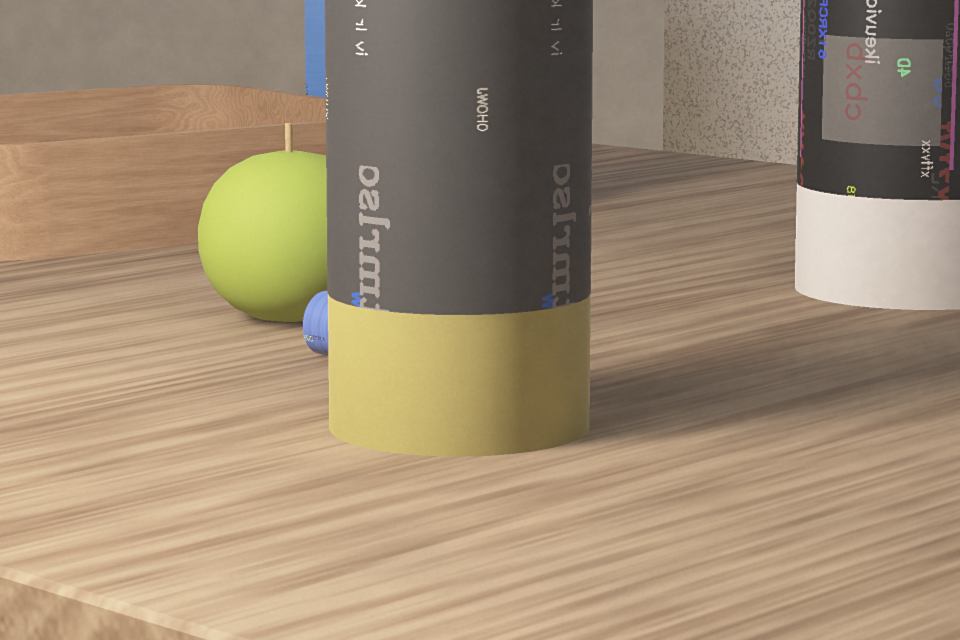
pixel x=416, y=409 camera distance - 757 millimetres
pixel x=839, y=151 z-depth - 989 millimetres
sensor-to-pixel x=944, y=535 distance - 674 millimetres
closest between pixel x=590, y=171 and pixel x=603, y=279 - Pixel x=590, y=171
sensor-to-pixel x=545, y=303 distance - 759 millimetres
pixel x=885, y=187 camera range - 981 millimetres
